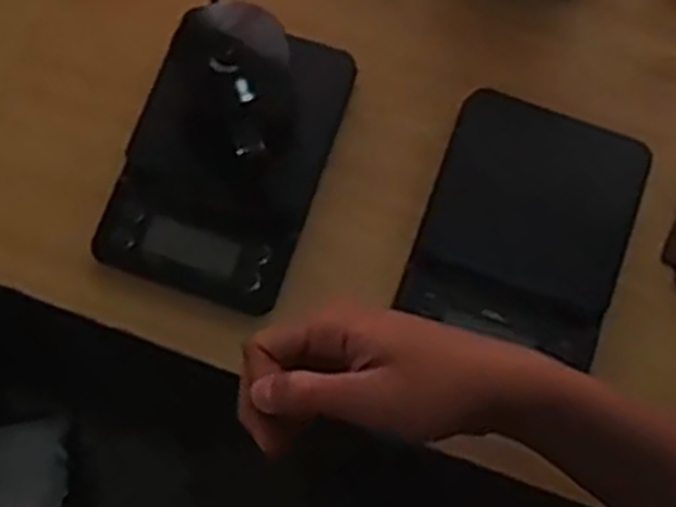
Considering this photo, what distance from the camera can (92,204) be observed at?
2.205 feet

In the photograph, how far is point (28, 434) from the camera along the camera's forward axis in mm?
925

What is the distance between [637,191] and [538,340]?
118 mm

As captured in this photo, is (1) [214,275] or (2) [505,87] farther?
(2) [505,87]

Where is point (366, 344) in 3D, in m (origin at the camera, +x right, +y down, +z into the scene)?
(0.013, 0.043, 0.465)

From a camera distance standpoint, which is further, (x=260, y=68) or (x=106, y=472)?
(x=106, y=472)

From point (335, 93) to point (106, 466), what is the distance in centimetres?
102.4

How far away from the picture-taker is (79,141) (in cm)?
68.6

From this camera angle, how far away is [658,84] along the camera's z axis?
0.695m

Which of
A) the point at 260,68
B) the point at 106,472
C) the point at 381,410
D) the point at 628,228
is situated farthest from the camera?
the point at 106,472

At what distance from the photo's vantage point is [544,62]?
70.4 cm

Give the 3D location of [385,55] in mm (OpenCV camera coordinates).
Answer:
(34, -142, 694)

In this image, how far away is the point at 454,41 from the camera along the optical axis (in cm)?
70.6

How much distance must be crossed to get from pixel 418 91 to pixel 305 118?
8.8cm

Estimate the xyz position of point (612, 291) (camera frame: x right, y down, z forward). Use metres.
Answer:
(0.176, 0.024, 0.641)

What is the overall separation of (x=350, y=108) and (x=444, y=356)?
261mm

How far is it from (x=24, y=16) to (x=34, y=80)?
53 mm

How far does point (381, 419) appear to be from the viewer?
44.9 cm

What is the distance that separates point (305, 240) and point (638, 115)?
0.253 m

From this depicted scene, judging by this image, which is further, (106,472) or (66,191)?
(106,472)

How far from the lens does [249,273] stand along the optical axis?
64.9 cm

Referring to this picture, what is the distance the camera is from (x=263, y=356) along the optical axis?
0.474 metres

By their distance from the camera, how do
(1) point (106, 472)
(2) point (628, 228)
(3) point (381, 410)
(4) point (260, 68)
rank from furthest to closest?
1. (1) point (106, 472)
2. (2) point (628, 228)
3. (4) point (260, 68)
4. (3) point (381, 410)
